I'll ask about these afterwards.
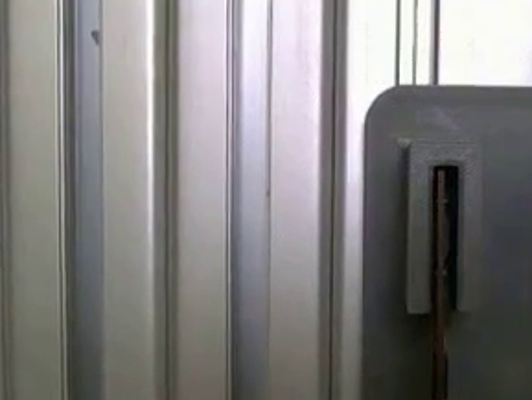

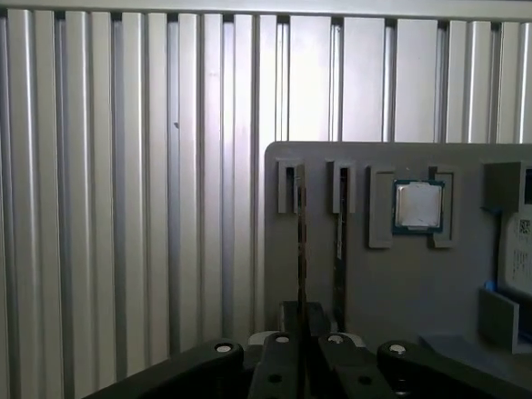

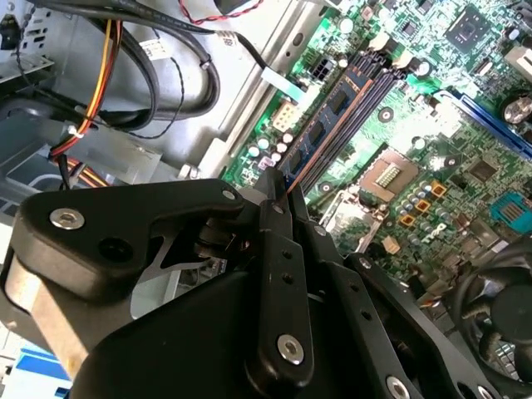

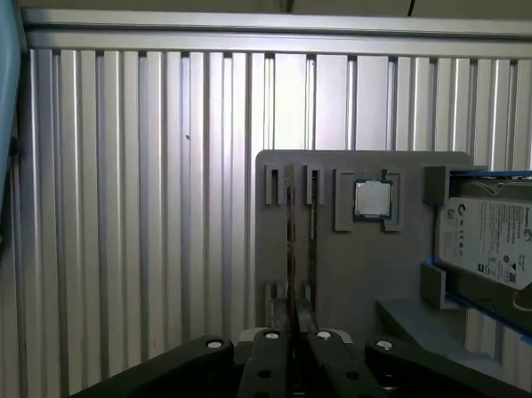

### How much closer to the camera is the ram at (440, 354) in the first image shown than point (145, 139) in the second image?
103 millimeters

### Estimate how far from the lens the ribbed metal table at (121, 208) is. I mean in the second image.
Approximately 265 millimeters

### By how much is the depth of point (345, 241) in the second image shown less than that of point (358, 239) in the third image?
61 millimeters

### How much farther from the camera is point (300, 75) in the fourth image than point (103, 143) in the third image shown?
122 millimeters

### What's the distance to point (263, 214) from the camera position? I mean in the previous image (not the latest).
Approximately 115 millimeters

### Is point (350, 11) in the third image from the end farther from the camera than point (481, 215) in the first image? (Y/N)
Y

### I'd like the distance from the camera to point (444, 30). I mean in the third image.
Approximately 219 millimeters

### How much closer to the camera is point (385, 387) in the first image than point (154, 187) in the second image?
97 millimeters

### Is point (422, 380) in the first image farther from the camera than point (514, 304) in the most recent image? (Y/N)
N

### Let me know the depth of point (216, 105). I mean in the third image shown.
Approximately 258 millimeters

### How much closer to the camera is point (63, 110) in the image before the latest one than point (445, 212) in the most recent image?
107 millimeters

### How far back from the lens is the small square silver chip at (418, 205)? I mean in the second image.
Approximately 246 millimeters

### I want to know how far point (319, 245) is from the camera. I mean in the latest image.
Approximately 334 millimeters

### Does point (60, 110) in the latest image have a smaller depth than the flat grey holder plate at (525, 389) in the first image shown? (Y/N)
N

